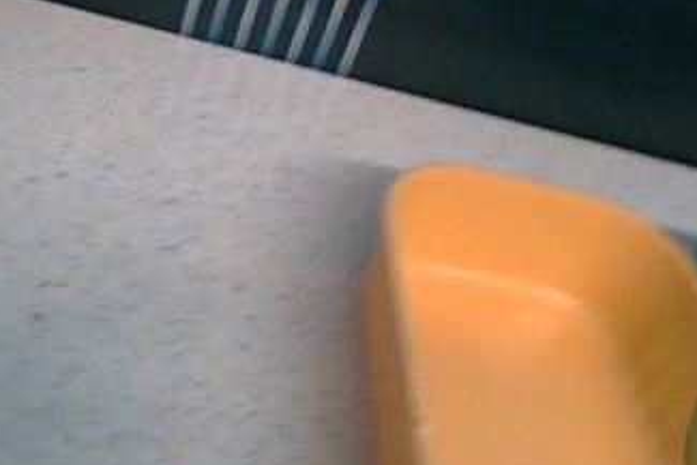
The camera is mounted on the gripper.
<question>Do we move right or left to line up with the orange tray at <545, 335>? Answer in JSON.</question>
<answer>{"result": "right"}</answer>
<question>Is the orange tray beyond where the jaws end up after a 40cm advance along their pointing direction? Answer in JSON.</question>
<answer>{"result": false}</answer>
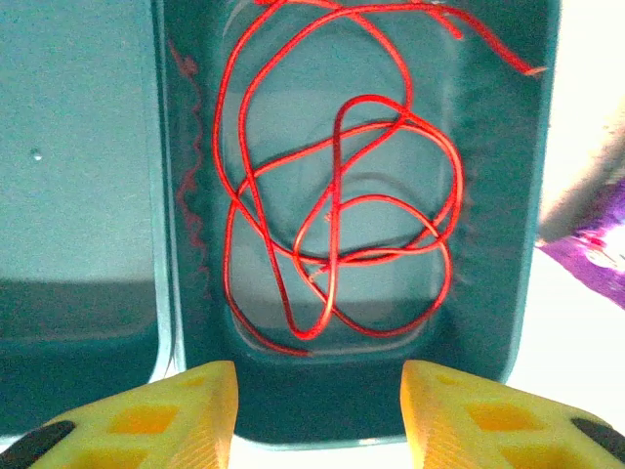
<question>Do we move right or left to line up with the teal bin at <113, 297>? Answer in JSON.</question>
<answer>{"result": "left"}</answer>
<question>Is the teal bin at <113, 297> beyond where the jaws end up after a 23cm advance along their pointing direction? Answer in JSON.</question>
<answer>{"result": false}</answer>
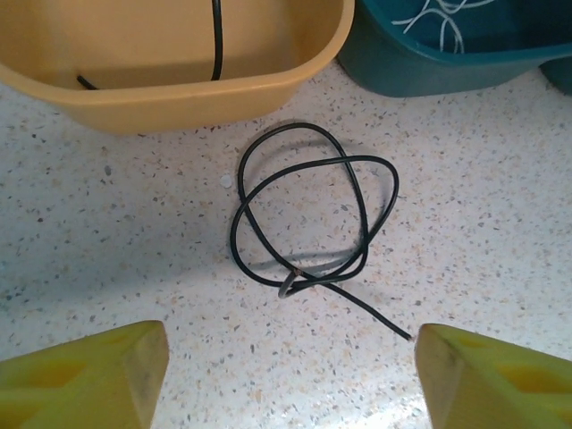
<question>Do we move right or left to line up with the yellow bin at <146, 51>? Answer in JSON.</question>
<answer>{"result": "left"}</answer>
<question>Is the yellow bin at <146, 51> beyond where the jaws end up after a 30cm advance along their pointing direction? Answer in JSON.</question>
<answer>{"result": false}</answer>
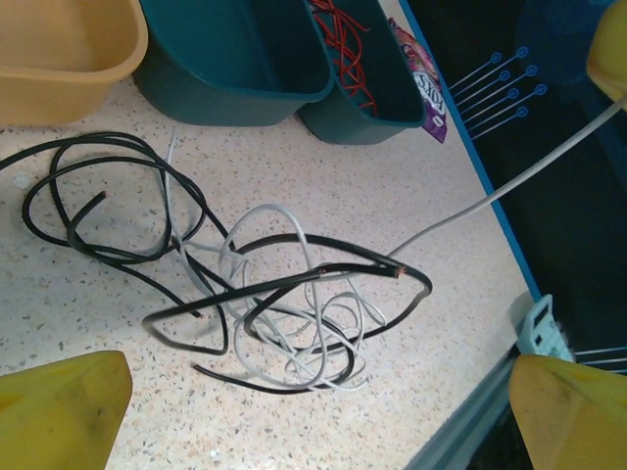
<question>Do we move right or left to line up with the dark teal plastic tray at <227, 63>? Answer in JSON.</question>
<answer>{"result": "left"}</answer>
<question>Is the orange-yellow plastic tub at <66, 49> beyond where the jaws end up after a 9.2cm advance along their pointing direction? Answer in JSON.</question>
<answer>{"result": true}</answer>
